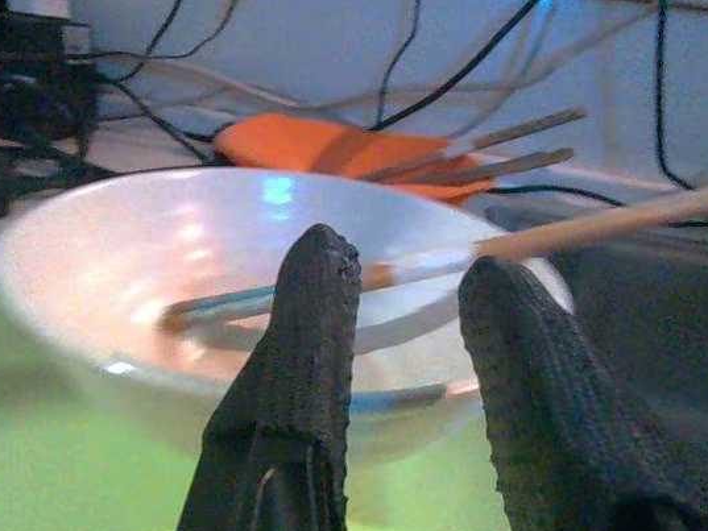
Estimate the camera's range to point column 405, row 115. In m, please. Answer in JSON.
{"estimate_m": 0.497}
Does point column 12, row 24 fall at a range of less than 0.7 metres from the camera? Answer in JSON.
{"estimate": true}
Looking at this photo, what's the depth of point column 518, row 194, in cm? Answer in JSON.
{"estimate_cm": 52.4}
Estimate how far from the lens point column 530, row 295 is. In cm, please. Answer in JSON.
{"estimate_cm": 8.2}
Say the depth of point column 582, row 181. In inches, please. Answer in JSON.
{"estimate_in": 20.1}
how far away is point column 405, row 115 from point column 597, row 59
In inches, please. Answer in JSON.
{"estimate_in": 7.0}
